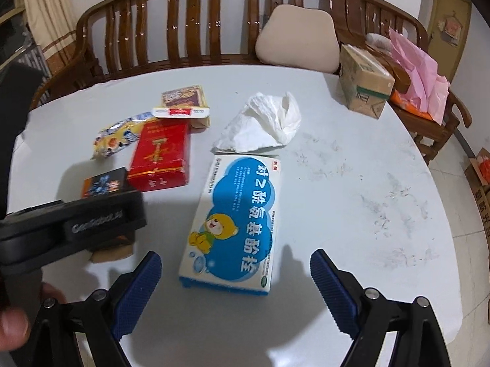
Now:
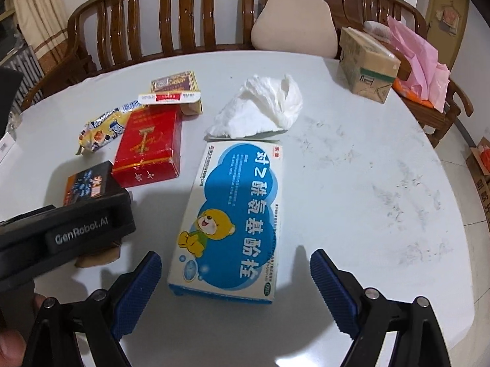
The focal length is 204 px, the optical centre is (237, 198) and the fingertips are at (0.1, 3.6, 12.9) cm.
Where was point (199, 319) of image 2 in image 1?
[203, 308]
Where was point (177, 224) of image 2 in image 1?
[188, 225]
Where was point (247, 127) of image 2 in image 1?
[251, 142]
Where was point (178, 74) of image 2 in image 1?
[187, 88]
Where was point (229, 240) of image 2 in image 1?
[233, 240]
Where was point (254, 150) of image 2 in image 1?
[256, 164]
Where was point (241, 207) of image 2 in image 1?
[243, 212]
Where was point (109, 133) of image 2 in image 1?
[123, 140]
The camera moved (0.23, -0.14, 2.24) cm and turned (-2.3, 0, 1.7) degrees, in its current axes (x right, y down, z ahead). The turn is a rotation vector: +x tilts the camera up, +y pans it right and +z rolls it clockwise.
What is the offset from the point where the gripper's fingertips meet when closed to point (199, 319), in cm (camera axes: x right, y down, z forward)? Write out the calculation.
Same point in image 1: (203, 308)
Lens distortion: too large to triangulate
Depth by eye ≈ 11.1 cm
Right of the camera ≈ -2.4 cm
Down from the camera ≈ 7.7 cm
Offset = (right, down, depth) - fingertips = (-2.4, 7.7, 11.1) - (0.1, 3.6, 12.9) = (-2.5, 4.1, -1.8) cm
Between the fingers? no
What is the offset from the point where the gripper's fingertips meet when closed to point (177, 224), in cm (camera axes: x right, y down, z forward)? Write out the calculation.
Same point in image 1: (188, 225)
Lens distortion: too large to triangulate
Depth by eye ≈ 14.4 cm
Right of the camera ≈ -4.4 cm
Down from the camera ≈ 1.9 cm
Offset = (right, down, depth) - fingertips = (-4.4, 1.9, 14.4) - (0.1, 3.6, 12.9) = (-4.5, -1.7, 1.5) cm
Between the fingers? no
